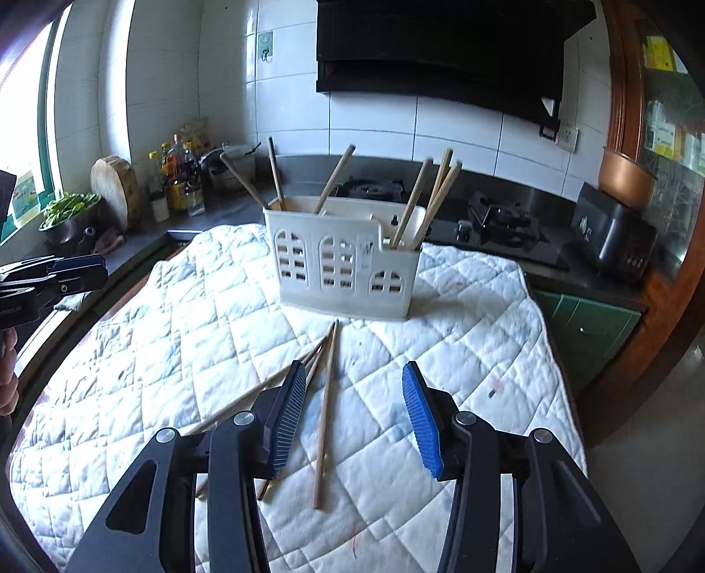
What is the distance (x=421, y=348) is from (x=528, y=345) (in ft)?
0.543

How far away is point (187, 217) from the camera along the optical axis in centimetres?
76.8

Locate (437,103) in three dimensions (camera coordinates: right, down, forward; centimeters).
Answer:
(31.4, -71.5, 76.0)

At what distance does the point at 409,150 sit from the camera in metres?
0.905

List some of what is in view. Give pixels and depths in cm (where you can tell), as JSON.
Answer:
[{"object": "copper pot", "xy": [626, 180]}, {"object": "wooden board", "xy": [116, 187]}, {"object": "white plastic utensil holder", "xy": [346, 265], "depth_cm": 32.4}, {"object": "white quilted cloth", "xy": [167, 335], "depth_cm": 32.8}, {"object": "black gas hob", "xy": [498, 225], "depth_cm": 70.3}]

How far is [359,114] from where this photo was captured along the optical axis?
0.852 metres

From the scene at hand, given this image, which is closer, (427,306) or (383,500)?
(383,500)

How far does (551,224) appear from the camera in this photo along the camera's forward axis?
83.5 cm

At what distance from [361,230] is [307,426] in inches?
8.38

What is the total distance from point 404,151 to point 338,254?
2.672ft

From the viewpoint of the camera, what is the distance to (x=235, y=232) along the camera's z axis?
0.589 m

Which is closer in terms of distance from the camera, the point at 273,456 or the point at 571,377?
the point at 273,456

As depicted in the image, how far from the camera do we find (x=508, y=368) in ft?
0.973

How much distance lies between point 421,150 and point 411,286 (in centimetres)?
80.3

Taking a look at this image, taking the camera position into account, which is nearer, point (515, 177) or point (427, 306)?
point (427, 306)

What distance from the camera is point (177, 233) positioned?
69.1cm

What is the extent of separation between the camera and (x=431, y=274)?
18.10 inches

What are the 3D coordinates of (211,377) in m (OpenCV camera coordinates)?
(-0.165, 0.091, 0.281)
